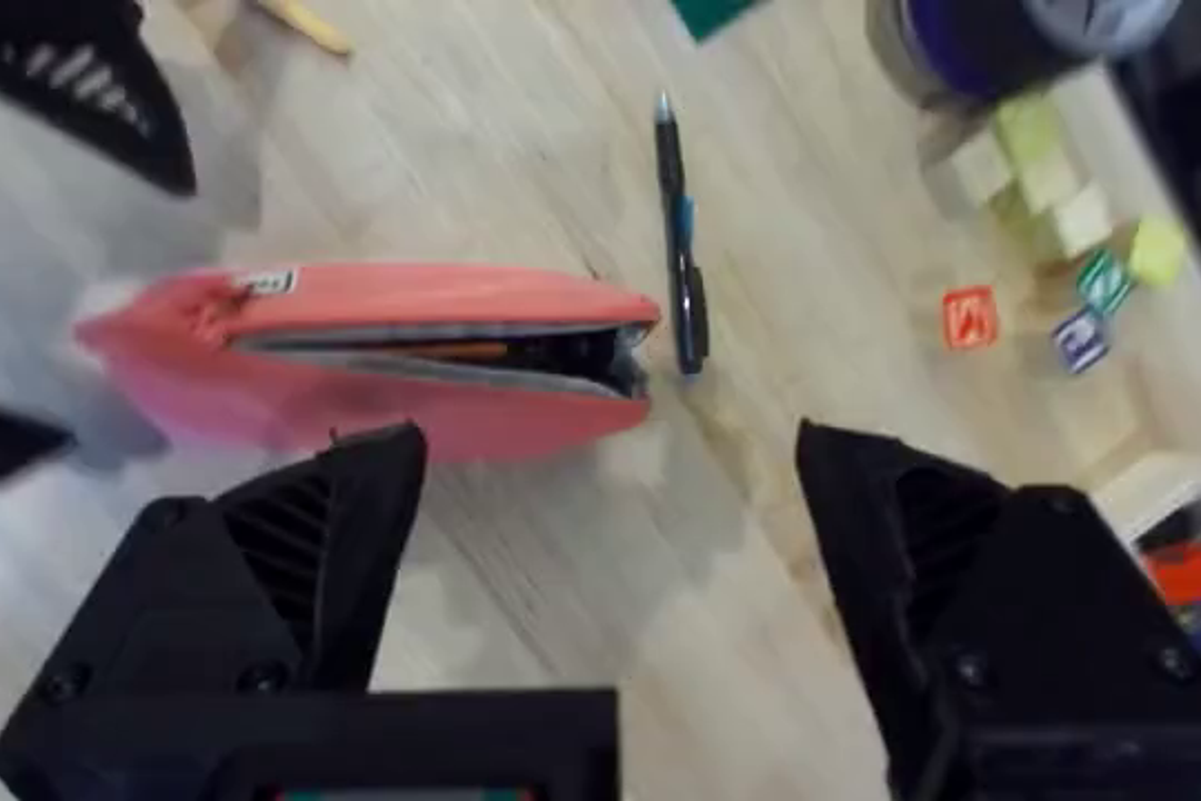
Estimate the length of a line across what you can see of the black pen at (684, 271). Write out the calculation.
Actual size ~ 14.0 cm
Endpoints: (668, 98), (695, 375)
Size in pixels = sqrt((695 - 668)**2 + (375 - 98)**2) = 278 px
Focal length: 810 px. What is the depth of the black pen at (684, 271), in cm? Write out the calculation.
Distance = focal length * actual size / size in pixels = 810 * 14.0 / 278 = 40.8 cm
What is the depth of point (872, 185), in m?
0.441
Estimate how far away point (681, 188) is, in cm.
41.1
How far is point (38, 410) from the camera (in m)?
0.362
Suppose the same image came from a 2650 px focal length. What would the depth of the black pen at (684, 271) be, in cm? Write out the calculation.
Distance = focal length * actual size / size in pixels = 2650 * 14.0 / 278 = 133.5 cm
